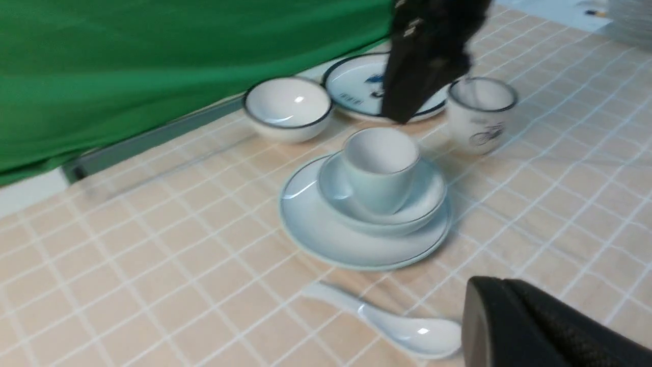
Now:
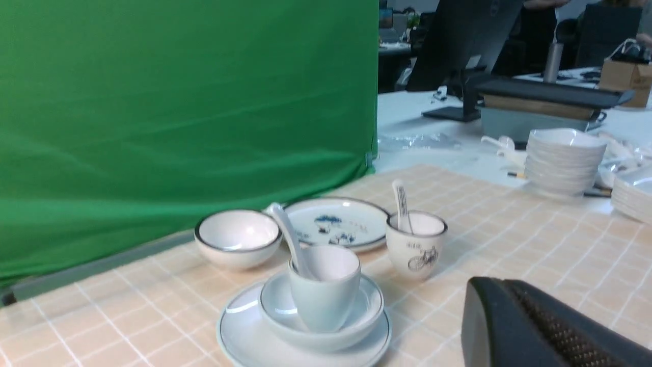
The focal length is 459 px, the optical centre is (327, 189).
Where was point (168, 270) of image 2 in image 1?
[223, 142]
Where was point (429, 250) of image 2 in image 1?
[495, 126]
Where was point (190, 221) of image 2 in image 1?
[236, 85]
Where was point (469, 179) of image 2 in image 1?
[543, 21]
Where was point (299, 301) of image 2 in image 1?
[356, 187]
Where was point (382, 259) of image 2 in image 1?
[440, 129]
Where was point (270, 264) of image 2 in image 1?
[323, 136]
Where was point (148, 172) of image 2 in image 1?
[189, 35]
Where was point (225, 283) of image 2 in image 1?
[280, 157]
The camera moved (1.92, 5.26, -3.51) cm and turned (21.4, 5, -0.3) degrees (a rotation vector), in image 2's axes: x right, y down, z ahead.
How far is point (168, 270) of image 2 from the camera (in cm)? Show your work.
In image 1: (223, 142)
Lens distortion: small
With the camera's turn undone = (223, 142) rotated by (-21.4, -5, 0.3) degrees = (175, 317)
Disparity in y = 317 − 270 = 47 px
Pixels from centre = 317 − 189 = 128 px
Depth = (focal length × move down − pixels from centre × move ahead) ÷ disparity = (459 × 5.26 − 128 × (-3.51)) ÷ 47 = (2414.34 − (-449.28)) ÷ 47 = 2863.62 ÷ 47 = 60.9 cm
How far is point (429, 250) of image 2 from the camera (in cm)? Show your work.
In image 1: (495, 126)
Lens distortion: small
With the camera's turn undone = (495, 126) rotated by (-21.4, -5, 0.3) degrees = (453, 300)
Disparity in y = 300 − 250 = 50 px
Pixels from centre = 300 − 189 = 111 px
Depth = (focal length × move down − pixels from centre × move ahead) ÷ disparity = (459 × 5.26 − 111 × (-3.51)) ÷ 50 = (2414.34 − (-389.61)) ÷ 50 = 2803.95 ÷ 50 = 56.1 cm
